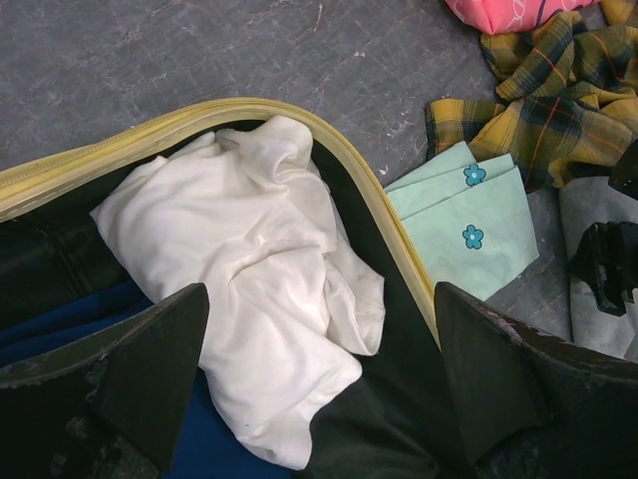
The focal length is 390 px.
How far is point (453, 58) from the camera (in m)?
0.453
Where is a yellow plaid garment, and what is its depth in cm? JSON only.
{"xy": [565, 114], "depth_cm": 43.3}
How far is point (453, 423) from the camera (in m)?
0.315
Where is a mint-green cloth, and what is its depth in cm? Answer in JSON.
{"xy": [462, 209], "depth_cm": 41.1}
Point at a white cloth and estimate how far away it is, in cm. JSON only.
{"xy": [233, 215], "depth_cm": 25.7}
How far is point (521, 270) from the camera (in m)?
0.426
